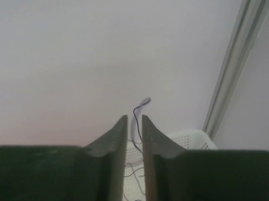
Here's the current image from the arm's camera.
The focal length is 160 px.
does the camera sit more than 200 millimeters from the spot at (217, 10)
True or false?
True
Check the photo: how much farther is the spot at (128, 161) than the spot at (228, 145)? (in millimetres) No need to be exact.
Approx. 91 millimeters
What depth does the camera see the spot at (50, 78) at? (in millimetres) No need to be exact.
Approx. 345 millimeters
